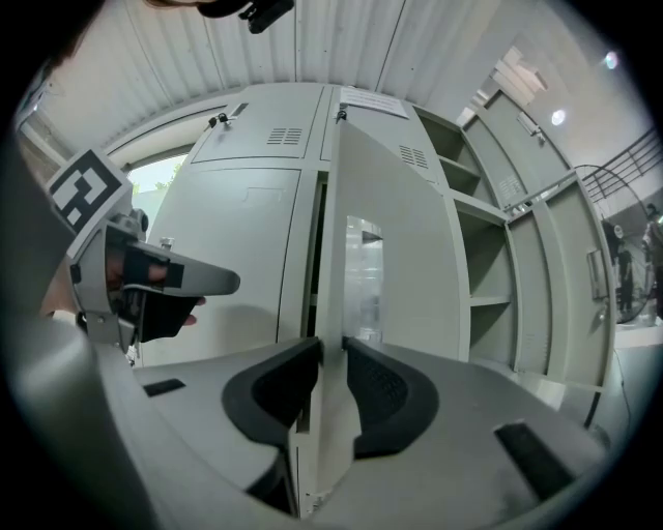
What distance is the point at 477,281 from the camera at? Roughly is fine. The camera is 0.45 meters from the point at 477,281.
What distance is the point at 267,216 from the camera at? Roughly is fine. The camera is 0.22 meters from the point at 267,216.
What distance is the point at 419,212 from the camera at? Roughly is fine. The camera is 0.19 meters from the point at 419,212.
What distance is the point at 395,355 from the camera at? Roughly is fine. The camera is 0.07 meters from the point at 395,355.
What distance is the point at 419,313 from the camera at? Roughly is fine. The camera is 0.16 meters from the point at 419,313.
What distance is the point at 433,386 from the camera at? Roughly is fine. The camera is 0.04 meters from the point at 433,386.
